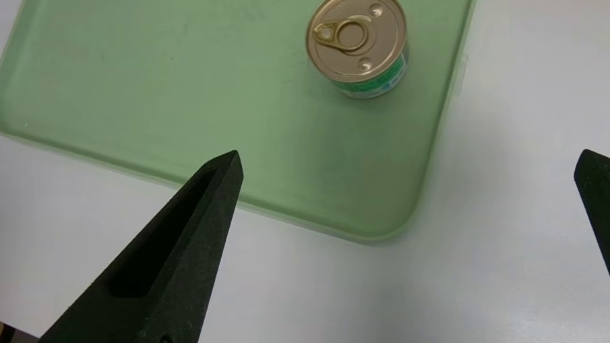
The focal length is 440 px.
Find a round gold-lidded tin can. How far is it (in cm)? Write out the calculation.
Pixel: (358, 27)
Edge pixels: (306, 45), (405, 39)
Apparent span = √((405 − 306)² + (45 − 39)²) = 99 px
Real span ≈ 6.4 cm
Depth = focal length × real span / apparent span = 440 × 6.4 / 99 = 28.4 cm
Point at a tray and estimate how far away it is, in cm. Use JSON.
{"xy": [158, 77], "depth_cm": 34.8}
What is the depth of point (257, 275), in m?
0.30
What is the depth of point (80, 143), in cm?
35.4
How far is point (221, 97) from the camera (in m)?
0.33
